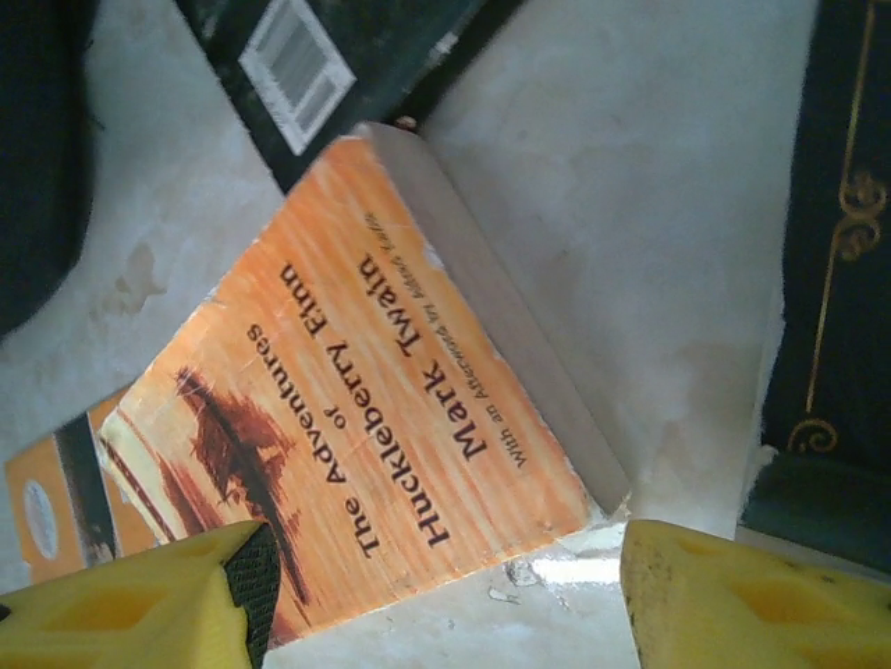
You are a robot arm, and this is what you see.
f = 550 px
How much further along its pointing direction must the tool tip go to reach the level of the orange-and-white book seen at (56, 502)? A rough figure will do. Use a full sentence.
The axial distance from the jaws to the orange-and-white book seen at (56, 502) is 18 centimetres.

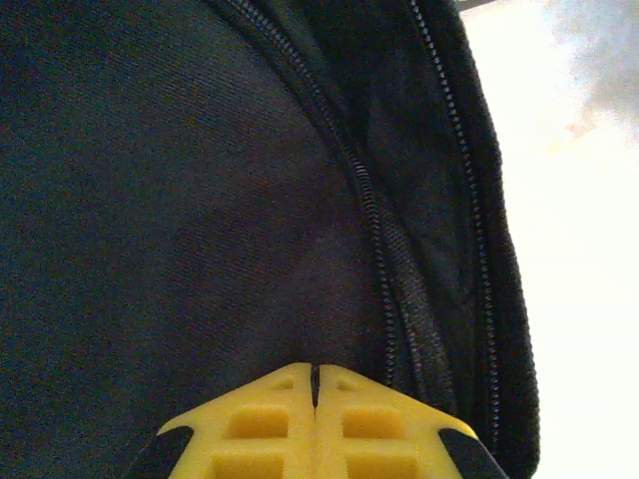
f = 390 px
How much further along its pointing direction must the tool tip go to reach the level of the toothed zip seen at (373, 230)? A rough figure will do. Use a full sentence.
The axial distance from the jaws to the toothed zip seen at (373, 230) is 4 centimetres.

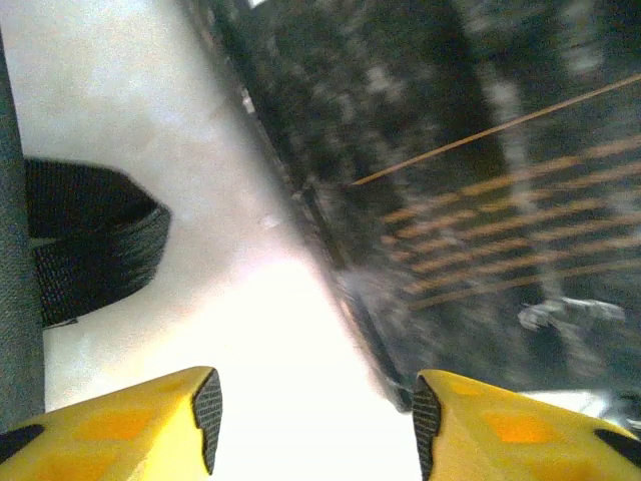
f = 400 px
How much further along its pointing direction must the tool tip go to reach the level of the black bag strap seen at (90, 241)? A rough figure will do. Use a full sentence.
The axial distance from the jaws to the black bag strap seen at (90, 241) is 4 centimetres.

